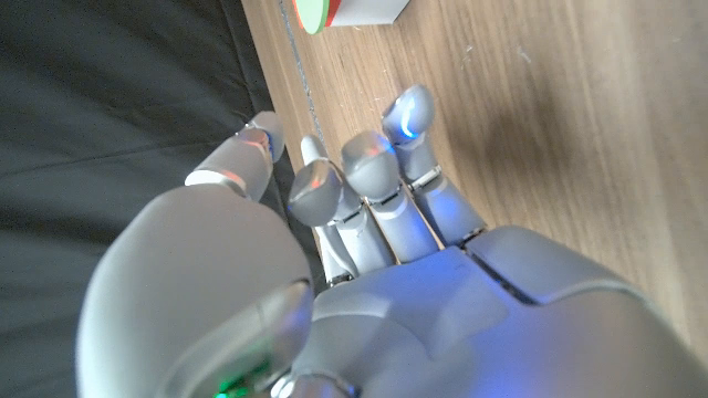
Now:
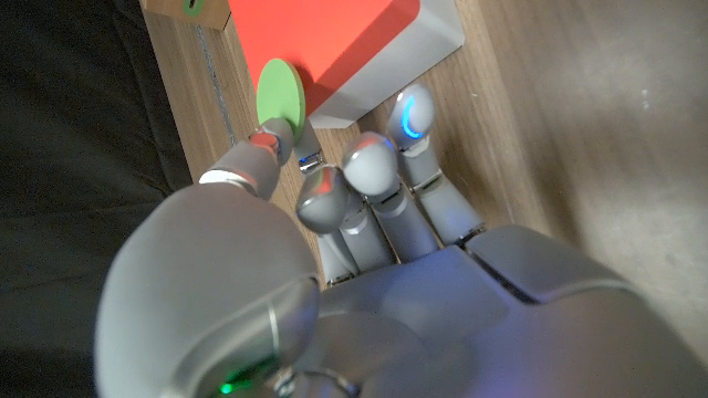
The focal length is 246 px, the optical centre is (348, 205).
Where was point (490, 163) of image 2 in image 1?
[563, 38]
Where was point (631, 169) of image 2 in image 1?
out of view
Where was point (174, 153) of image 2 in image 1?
[260, 92]
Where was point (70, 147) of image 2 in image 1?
[188, 91]
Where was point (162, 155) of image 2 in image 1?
[251, 95]
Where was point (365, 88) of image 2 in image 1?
out of view
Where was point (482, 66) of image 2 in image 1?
out of view
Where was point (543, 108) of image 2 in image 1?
out of view
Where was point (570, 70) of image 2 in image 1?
out of view
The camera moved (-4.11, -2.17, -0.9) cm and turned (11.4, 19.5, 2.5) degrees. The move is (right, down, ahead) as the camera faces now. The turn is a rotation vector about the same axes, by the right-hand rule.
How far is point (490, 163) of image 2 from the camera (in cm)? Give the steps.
In image 1: (563, 38)
Lens distortion: small, but non-square pixels can throw off triangulation
Depth ≈ 15.8 cm
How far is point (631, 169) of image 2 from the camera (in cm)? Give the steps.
In image 1: out of view, so can't triangulate
Depth ≈ 11.8 cm
